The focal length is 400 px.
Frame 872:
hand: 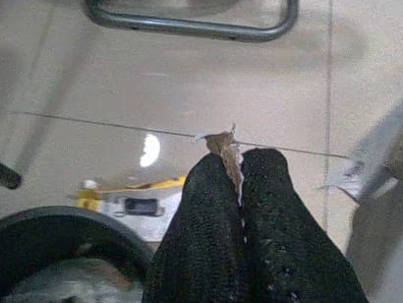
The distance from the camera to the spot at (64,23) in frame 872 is 80.4 cm.
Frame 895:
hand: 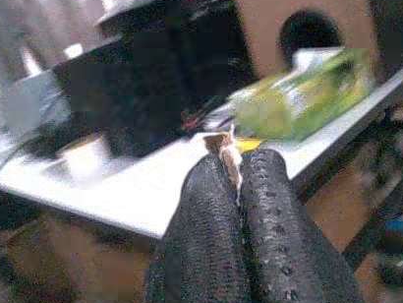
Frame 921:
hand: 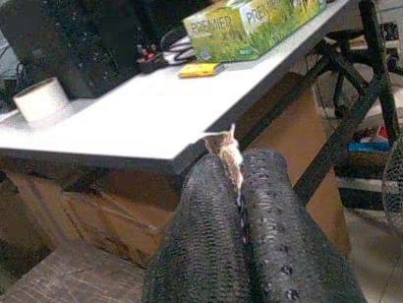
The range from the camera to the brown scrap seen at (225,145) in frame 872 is 9.6 cm.
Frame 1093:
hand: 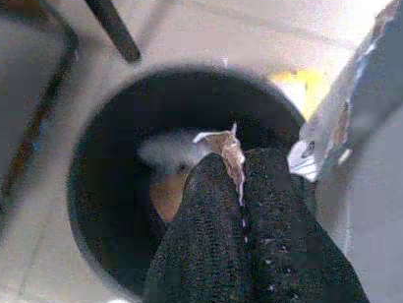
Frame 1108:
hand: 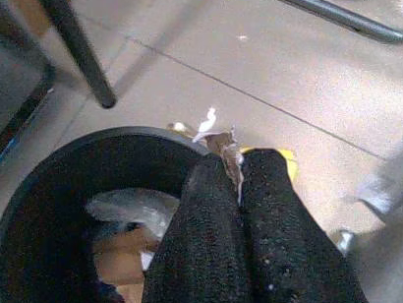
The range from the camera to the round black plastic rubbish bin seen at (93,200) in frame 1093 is 44.0 cm.
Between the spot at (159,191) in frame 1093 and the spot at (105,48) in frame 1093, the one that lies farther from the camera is the spot at (105,48) in frame 1093.
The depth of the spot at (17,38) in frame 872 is 78.8 cm.
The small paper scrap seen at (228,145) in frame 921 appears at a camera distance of 9.5 cm.
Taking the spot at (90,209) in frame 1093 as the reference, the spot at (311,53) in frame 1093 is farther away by 26.5 cm.
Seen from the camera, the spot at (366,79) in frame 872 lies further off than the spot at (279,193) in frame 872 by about 71.2 cm.
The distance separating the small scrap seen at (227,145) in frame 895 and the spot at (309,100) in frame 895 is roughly 46.9 cm.
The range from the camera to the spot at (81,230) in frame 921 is 93.6 cm.
